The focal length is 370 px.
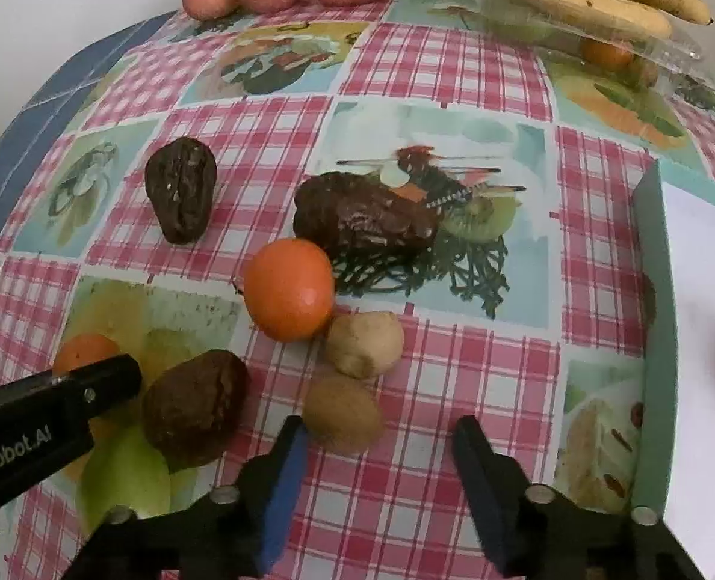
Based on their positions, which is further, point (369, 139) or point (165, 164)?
point (369, 139)

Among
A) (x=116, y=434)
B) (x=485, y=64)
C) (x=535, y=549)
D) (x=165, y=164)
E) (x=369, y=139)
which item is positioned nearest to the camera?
(x=535, y=549)

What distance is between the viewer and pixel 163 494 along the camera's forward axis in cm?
10.5

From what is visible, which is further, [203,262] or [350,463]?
[203,262]

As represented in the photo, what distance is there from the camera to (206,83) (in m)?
0.222

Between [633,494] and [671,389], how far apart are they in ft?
0.142

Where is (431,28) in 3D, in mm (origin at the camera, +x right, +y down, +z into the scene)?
(53, -205, 230)

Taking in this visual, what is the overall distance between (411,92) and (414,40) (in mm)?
74

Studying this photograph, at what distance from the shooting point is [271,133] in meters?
0.187

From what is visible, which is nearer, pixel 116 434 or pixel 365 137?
pixel 116 434

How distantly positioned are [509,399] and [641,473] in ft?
0.199

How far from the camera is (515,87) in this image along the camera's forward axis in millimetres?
182

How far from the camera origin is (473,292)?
0.138m

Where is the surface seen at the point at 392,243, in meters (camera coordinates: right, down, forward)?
(0.013, -0.017, 0.135)

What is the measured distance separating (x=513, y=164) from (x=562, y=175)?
26mm

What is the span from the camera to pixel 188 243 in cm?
16.4

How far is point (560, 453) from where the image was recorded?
109 mm

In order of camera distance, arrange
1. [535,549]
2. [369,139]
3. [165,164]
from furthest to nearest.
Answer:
[369,139] → [165,164] → [535,549]

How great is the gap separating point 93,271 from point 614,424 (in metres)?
0.259

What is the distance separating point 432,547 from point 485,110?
0.205 m

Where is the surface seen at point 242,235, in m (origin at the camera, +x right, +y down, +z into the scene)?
(-0.052, -0.025, 0.161)

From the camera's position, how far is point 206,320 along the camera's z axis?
14.6 cm

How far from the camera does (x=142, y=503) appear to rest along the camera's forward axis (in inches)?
3.79
